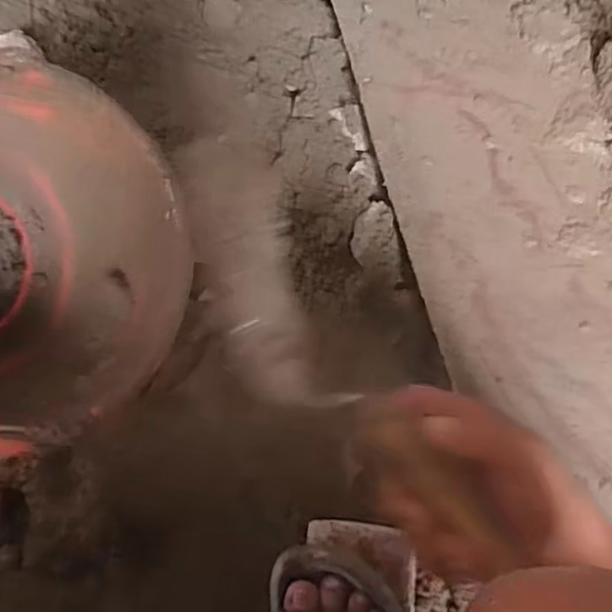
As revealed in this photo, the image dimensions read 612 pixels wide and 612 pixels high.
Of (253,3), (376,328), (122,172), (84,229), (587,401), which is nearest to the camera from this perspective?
(122,172)

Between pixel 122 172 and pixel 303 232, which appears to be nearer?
pixel 122 172

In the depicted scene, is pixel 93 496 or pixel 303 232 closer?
pixel 93 496

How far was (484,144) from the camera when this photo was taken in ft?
2.42

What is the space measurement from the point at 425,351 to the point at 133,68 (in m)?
0.49

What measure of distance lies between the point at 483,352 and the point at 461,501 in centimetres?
29.0

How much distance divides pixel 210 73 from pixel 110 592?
582mm

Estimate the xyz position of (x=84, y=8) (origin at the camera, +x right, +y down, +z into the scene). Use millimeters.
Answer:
(-299, -405, 823)

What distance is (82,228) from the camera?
0.54 metres

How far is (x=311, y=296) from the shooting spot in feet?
2.42

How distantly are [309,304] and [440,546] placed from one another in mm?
378

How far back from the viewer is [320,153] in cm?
78.3

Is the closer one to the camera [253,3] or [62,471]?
[62,471]

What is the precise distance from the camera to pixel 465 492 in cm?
39.1

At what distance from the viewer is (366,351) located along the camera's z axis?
2.318 ft

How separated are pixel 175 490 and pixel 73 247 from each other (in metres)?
0.27

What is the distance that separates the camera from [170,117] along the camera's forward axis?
0.77 metres

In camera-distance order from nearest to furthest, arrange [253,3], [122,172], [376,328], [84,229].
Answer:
[122,172]
[84,229]
[376,328]
[253,3]

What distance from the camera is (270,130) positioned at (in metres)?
0.79

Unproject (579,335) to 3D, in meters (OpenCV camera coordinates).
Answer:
(0.284, 0.027, 0.674)

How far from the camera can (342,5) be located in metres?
0.80

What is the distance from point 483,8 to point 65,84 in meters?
0.61

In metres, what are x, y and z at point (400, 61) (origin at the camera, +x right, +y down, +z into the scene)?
(0.118, -0.308, 0.771)
